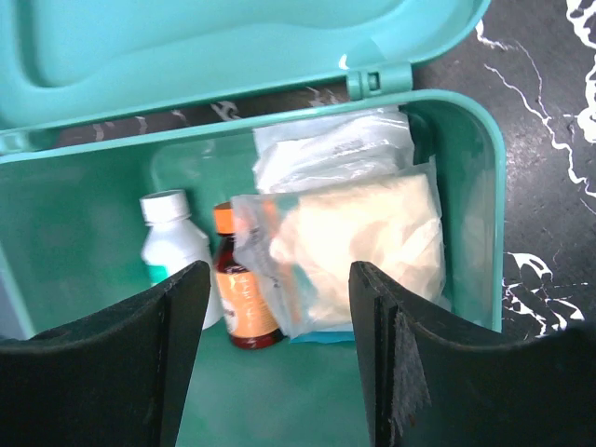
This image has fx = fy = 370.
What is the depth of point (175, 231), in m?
0.242
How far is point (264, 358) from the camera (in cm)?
24.6
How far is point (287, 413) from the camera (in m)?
0.210
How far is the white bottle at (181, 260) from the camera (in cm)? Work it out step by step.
Physical size ≈ 4.3 cm
Edge pixels: (147, 267), (209, 255)
Size in pixels = √((209 - 147)² + (267 - 255)²) = 63 px
Depth = focal length · physical size / size in pixels = 370 · 4.3 / 63 = 25.3 cm
